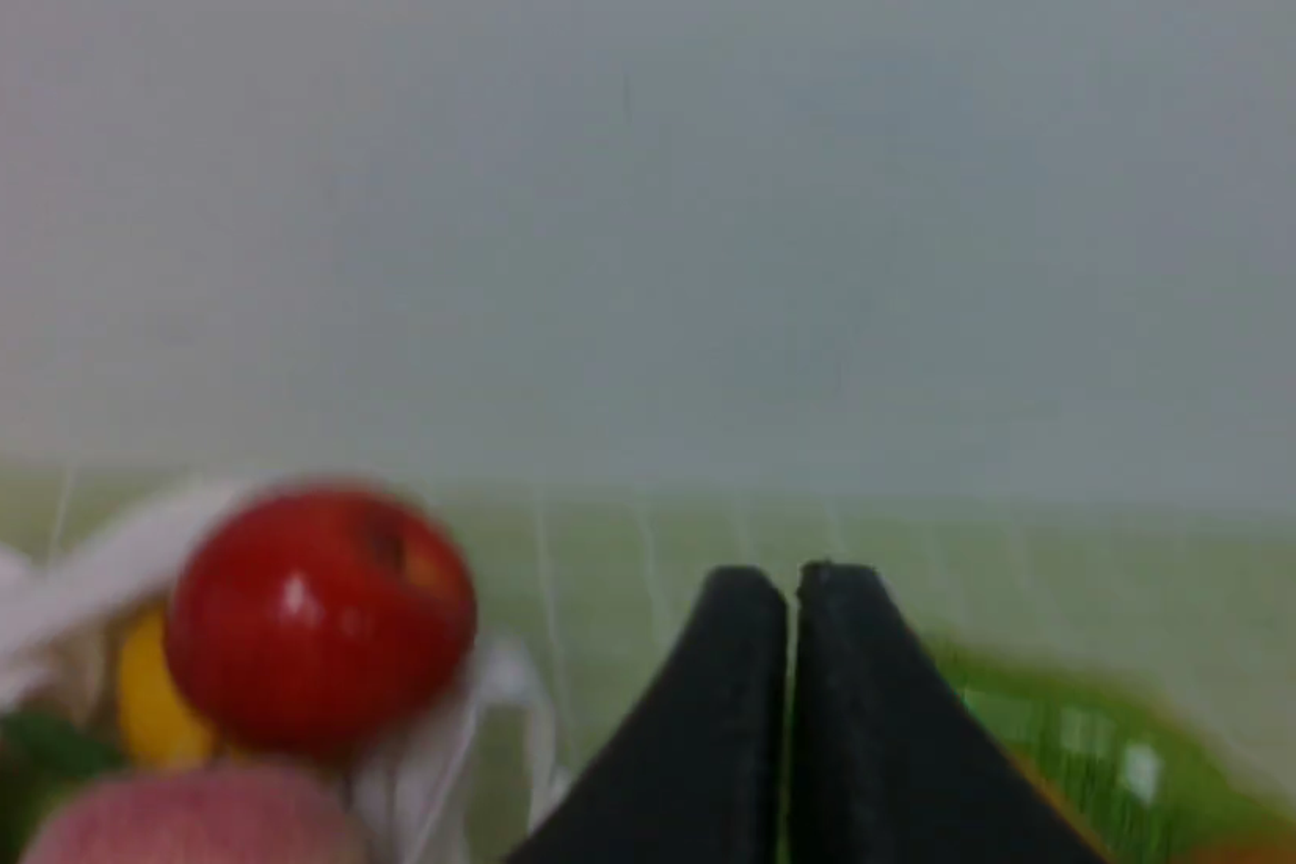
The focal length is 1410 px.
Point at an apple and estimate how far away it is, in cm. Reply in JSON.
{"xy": [317, 617], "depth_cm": 35.6}
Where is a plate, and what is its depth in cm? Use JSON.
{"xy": [1089, 739], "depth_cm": 55.5}
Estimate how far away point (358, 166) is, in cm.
53.8
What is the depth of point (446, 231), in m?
0.563
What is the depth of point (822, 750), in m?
0.094
